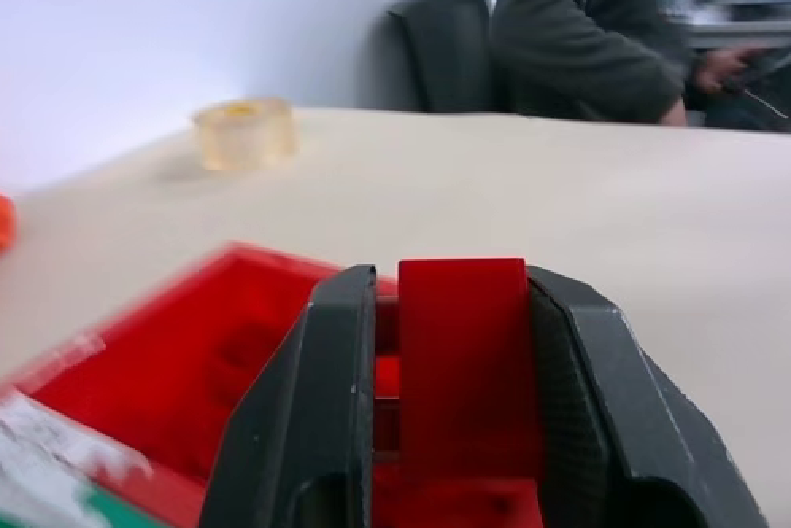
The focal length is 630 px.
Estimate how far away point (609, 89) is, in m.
0.88
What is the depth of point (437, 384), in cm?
8.6
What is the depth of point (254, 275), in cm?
29.0
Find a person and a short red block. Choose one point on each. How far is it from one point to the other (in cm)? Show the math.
Person: at (609, 8), depth ≈ 93.5 cm
Short red block: at (459, 350), depth ≈ 8.7 cm
Difference in the image plane ≈ 48.9 cm
Depth difference = 93.5 - 8.7 = 84.8 cm
Total distance = sqrt(difference in the image plane^2 + depth difference^2) = sqrt(48.9^2 + 84.8^2) = 97.9 cm
